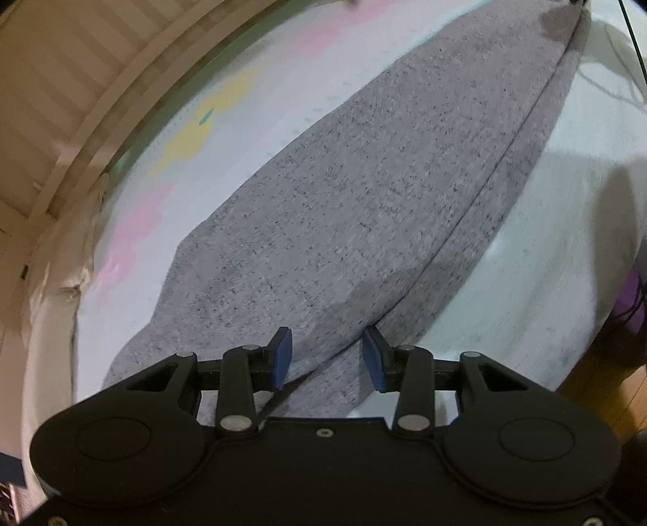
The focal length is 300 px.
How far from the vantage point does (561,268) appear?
13.1cm

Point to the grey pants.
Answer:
(344, 226)

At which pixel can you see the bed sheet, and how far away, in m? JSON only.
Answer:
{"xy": [525, 259], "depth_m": 0.146}

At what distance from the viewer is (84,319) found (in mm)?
477

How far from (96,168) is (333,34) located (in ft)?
3.290

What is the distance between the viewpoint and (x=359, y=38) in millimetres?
378

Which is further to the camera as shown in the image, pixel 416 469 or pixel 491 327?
pixel 491 327

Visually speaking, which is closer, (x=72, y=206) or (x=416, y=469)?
(x=416, y=469)

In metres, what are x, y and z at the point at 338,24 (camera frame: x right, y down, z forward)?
(0.020, -0.522, 0.467)

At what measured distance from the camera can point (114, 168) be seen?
0.921 meters

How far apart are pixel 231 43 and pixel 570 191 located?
1.273 meters

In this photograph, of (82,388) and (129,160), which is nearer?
(82,388)

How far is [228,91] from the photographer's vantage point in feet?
1.882

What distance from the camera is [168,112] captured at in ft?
2.754

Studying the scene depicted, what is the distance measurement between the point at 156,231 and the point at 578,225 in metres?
0.515

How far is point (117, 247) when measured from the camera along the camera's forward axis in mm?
514

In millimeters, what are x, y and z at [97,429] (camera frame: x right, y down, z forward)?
(-53, 35, 47)

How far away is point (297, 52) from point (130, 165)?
0.668 metres

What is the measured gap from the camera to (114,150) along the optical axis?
0.879 meters
